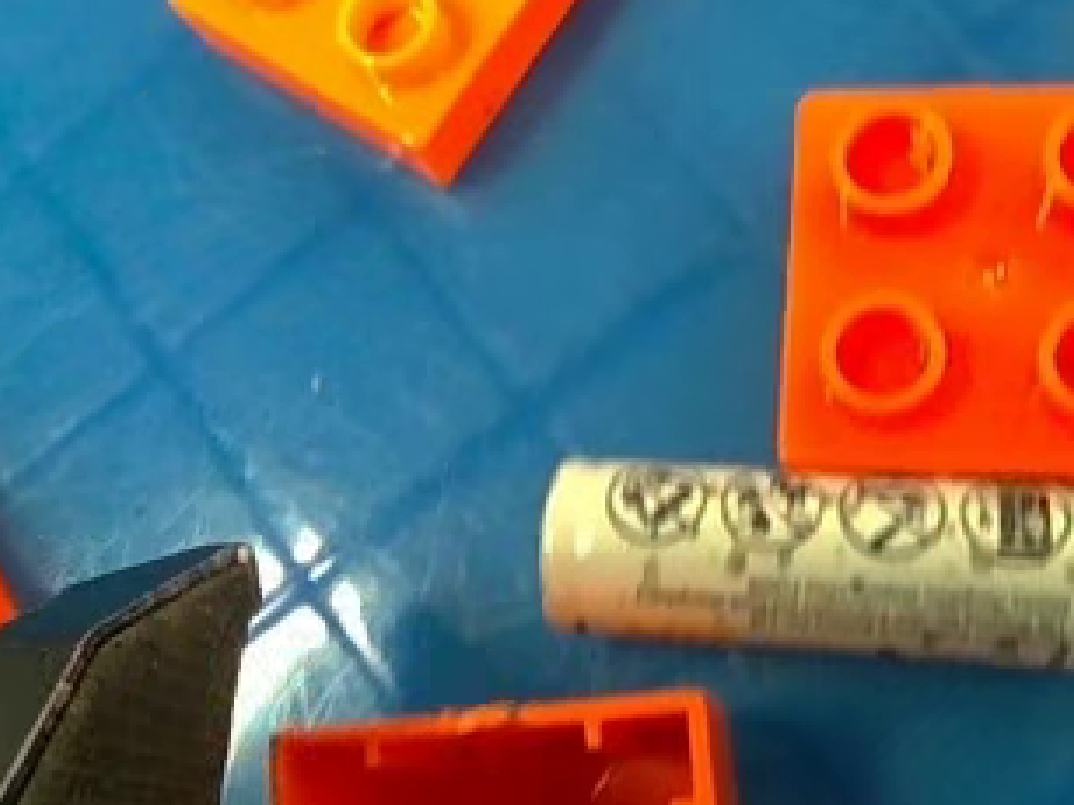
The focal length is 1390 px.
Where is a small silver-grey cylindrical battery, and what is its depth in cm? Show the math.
Location: (928, 568)
Endpoints: (864, 651), (874, 480)
Size in the image = √((874 - 864)² + (651 - 480)²) = 171 px
Physical size ≈ 1.3 cm
Depth = focal length × physical size / size in the image = 1390 × 1.3 / 171 = 10.6 cm
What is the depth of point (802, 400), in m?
0.114
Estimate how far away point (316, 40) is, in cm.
13.4
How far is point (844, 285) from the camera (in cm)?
11.5
